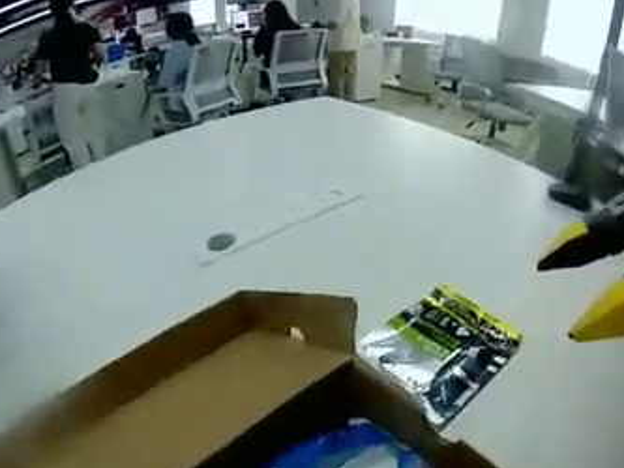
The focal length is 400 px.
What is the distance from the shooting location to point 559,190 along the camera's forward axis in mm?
673

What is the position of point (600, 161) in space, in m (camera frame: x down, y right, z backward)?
(-0.236, 0.737, -0.829)

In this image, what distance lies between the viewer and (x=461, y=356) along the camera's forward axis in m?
0.353

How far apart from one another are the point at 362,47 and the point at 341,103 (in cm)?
275.4

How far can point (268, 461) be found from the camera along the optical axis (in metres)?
0.224

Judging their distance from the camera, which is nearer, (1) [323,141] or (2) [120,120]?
(1) [323,141]

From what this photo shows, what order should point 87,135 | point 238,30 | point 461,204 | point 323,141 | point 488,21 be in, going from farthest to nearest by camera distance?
point 488,21, point 238,30, point 87,135, point 323,141, point 461,204

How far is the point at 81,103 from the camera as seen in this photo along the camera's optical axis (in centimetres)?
218.0

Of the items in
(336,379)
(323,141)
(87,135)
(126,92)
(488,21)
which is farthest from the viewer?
(488,21)

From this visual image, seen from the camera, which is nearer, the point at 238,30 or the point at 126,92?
the point at 126,92

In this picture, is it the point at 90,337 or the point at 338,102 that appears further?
the point at 338,102

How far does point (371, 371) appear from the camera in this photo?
241 mm

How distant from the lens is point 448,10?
4027 mm

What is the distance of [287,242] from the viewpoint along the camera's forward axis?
52.9 cm

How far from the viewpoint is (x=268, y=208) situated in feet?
1.999

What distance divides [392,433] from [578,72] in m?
4.435

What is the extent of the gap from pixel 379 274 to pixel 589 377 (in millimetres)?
273

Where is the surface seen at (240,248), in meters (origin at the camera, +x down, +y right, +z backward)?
(0.017, -0.095, -0.524)

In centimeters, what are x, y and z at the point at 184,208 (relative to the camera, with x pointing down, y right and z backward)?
(-4.8, -20.8, -62.7)

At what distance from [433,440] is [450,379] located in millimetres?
133

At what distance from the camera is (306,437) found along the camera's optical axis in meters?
0.242

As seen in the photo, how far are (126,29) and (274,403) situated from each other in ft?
18.801

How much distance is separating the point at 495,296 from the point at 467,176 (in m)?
0.358
